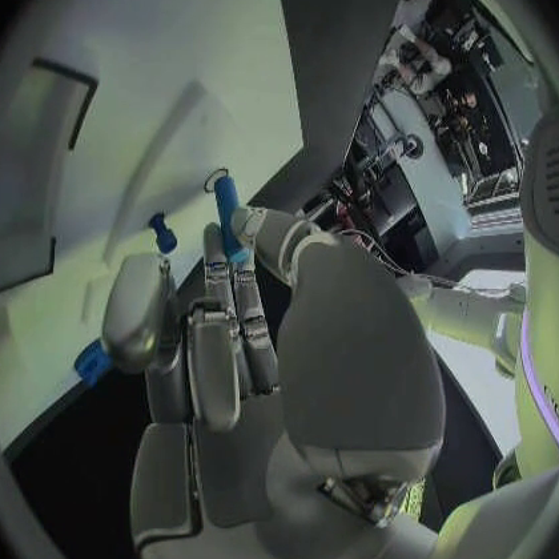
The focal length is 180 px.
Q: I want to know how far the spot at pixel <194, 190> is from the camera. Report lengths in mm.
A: Roughly 121 millimeters from the viewpoint.
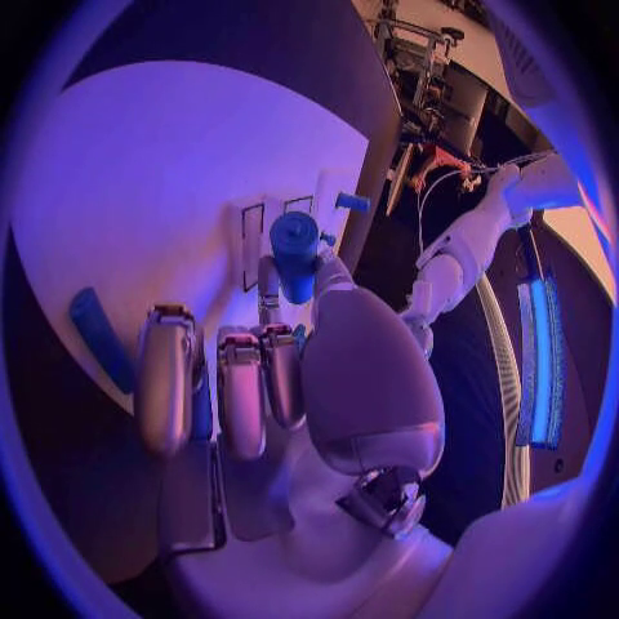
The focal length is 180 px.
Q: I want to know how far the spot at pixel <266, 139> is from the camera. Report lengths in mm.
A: Roughly 97 millimeters from the viewpoint.
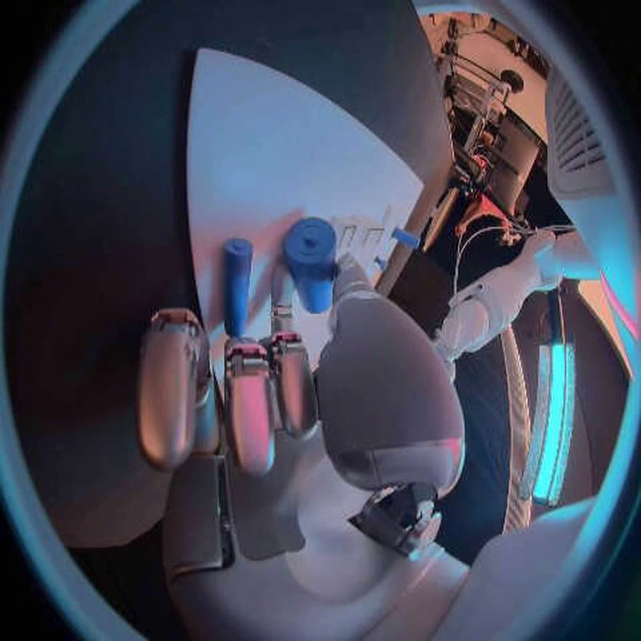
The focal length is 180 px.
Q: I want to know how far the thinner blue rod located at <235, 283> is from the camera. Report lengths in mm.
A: Roughly 88 millimeters from the viewpoint.
